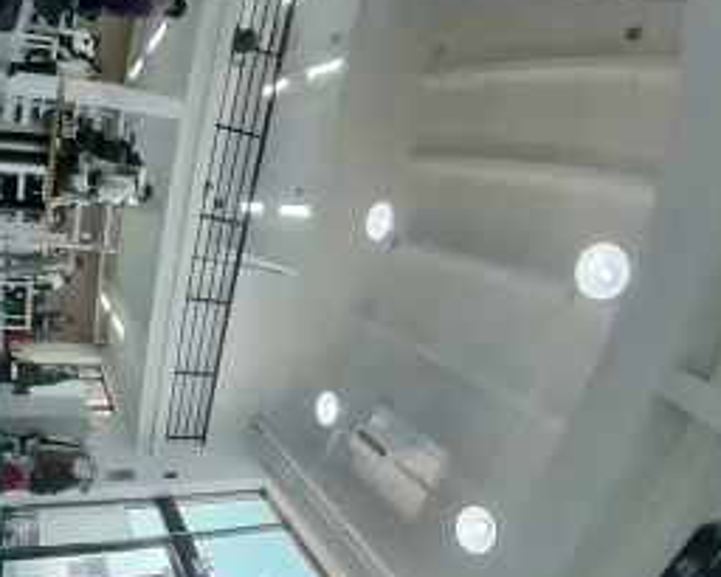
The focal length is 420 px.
Operator: How far apart, point to point, are the point at <153, 223> and the point at <294, 91>?
A: 162 centimeters B: 109 centimeters C: 242 centimeters D: 360 centimeters
Robot: D: 360 centimeters
Operator: Give me the range from the camera to the point at <294, 91>.
A: 812 centimeters B: 1156 centimeters C: 1647 centimeters
Robot: A: 812 centimeters
Operator: depth from camera for the point at <550, 113>
A: 1233 centimeters B: 647 centimeters
Robot: B: 647 centimeters
Operator: More than 1200 centimeters between the camera and the point at <390, 474>?
A: Yes B: No
Robot: B: No
Operator: The point at <18, 513> is how far from the camera?
A: 745 centimeters B: 393 centimeters
Robot: B: 393 centimeters
Operator: How far is the point at <263, 49> from me, looking through this camera?
A: 356 centimeters B: 761 centimeters C: 167 centimeters
Robot: B: 761 centimeters
